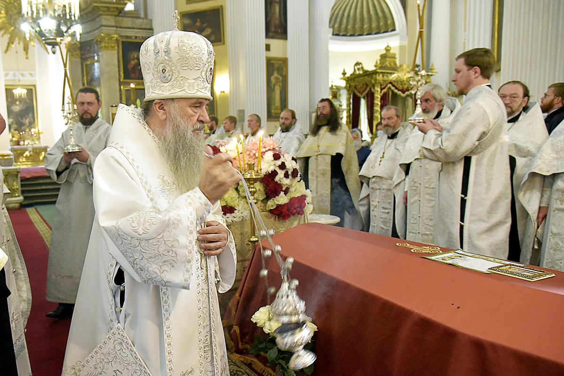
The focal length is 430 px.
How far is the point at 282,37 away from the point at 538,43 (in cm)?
805

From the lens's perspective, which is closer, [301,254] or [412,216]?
[301,254]

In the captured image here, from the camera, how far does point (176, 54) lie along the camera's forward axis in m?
1.67

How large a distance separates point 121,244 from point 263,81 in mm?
11137

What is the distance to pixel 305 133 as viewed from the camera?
38.9 feet

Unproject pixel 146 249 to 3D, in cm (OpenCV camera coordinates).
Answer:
(-43, 19, 138)

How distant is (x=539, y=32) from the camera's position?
5.24 metres

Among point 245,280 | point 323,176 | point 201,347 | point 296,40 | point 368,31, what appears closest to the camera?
point 201,347

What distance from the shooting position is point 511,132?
162 inches

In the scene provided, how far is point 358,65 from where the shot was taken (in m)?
16.6

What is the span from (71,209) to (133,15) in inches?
471

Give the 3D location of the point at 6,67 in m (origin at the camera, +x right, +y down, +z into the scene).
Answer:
(-12.14, -5.30, 19.14)

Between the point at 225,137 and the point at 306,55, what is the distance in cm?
408

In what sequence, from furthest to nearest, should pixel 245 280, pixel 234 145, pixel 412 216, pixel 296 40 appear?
pixel 296 40
pixel 412 216
pixel 234 145
pixel 245 280

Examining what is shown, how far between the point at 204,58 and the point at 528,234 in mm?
3196

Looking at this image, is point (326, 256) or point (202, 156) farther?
point (326, 256)

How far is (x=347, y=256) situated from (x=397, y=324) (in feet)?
1.87

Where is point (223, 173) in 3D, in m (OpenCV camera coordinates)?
(-0.21, -0.05, 1.56)

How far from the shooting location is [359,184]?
247 inches

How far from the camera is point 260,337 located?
210 centimetres

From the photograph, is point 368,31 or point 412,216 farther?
point 368,31

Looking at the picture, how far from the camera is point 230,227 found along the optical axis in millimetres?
3164

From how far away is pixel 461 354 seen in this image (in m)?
1.38
